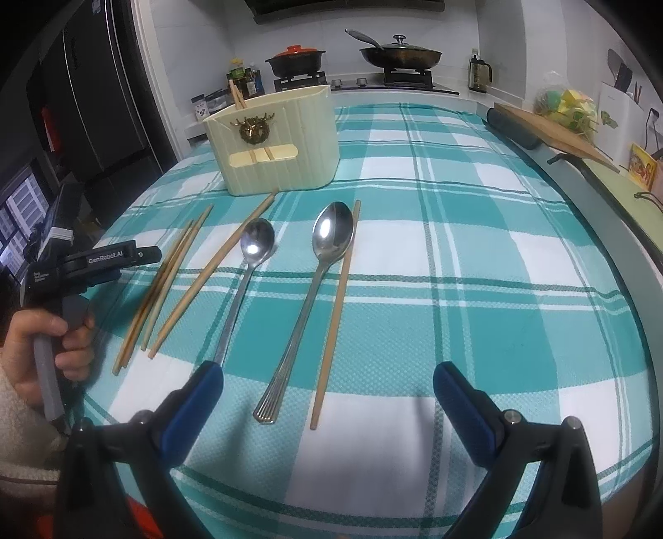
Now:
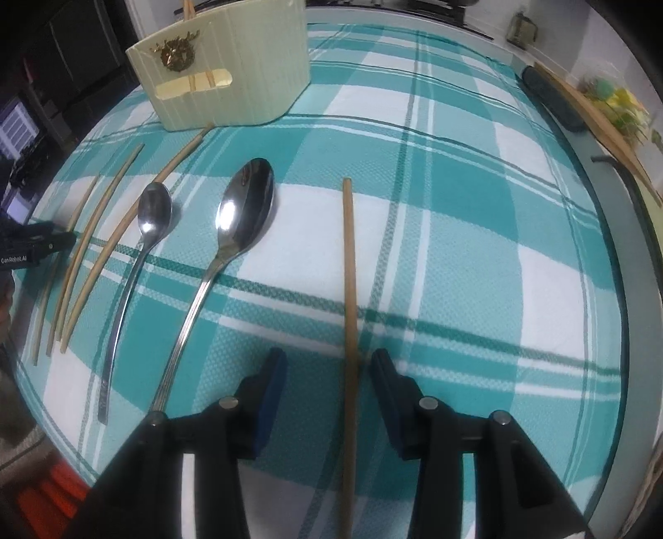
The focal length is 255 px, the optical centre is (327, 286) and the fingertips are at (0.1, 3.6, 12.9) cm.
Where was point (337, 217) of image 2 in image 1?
[394, 234]
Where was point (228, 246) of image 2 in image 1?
[330, 252]
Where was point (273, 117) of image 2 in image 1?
[325, 183]
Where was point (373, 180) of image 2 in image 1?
[409, 212]
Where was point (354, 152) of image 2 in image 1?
[391, 199]
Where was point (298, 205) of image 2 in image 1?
[367, 231]
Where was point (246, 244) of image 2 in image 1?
[343, 251]
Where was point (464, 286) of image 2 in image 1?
[483, 257]
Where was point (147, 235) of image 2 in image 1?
[252, 257]
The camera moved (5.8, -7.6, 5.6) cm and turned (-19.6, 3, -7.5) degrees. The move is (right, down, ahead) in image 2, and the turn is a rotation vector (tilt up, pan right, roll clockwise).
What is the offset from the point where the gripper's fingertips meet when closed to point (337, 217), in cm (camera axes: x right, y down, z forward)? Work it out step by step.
In image 1: (394, 234)
Lens distortion: small
Corrected for the turn = (394, 234) rotated by (19.6, -3, 7.5) degrees = (401, 144)
Disparity in y = 144 - 217 = -73 px
Pixels from centre = 144 - 286 = -142 px
Depth = (focal length * move down - pixels from centre * move ahead) / disparity = (255 * (-7.6) - (-142) * 5.6) / (-73) = (-1938 - (-795.2)) / (-73) = -1142.8 / (-73) = 15.7 cm
Right of the camera = (x - centre x) * depth / focal length = (337 - 327) * 15.7 / 255 = 0.6 cm
Down from the camera = (y - centre y) * depth / focal length = (217 - 286) * 15.7 / 255 = -4.2 cm
From the fingertips = (right, down, depth) - fingertips = (0.6, -4.2, 15.7) - (0.1, 3.6, 12.9) = (0.5, -7.8, 2.8) cm
If I closed now, would that point be between the fingertips? no
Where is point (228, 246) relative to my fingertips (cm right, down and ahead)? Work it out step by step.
In image 1: (330, 252)
Lens distortion: small
Corrected for the turn = (330, 252) rotated by (19.6, -3, 7.5) degrees = (327, 155)
Disparity in x = 327 - 228 = 99 px
Pixels from centre = 327 - 327 = 0 px
Depth = (focal length * move right - pixels from centre * move ahead) / disparity = (255 * 5.8 - 0 * 5.6) / 99 = (1479 - 0) / 99 = 1479 / 99 = 14.9 cm
Right of the camera: about -6.2 cm
Down from the camera: about -2.5 cm
From the fingertips = (right, down, depth) - fingertips = (-6.2, -2.5, 14.9) - (0.1, 3.6, 12.9) = (-6.3, -6.1, 2.0) cm
If I closed now, would that point be between the fingertips? no
